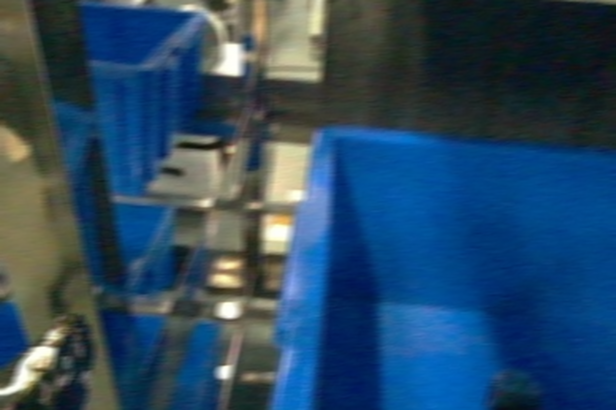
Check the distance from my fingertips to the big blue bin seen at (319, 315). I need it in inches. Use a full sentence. The gap between the jaw tips and the big blue bin seen at (319, 315) is about 8.9 inches.
